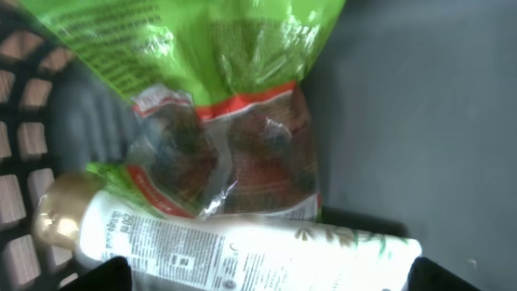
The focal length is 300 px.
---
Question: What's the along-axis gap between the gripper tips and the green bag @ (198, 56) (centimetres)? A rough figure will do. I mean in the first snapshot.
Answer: 8cm

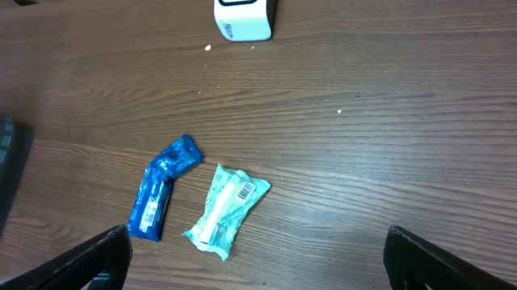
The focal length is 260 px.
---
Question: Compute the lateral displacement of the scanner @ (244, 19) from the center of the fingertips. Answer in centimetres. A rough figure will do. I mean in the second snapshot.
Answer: left 2cm

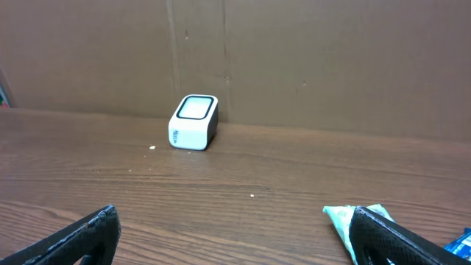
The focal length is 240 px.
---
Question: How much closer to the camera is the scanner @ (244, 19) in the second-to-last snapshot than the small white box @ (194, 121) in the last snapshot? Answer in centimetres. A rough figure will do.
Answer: 11cm

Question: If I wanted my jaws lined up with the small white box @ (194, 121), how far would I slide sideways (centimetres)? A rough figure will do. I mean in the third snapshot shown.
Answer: left 9cm

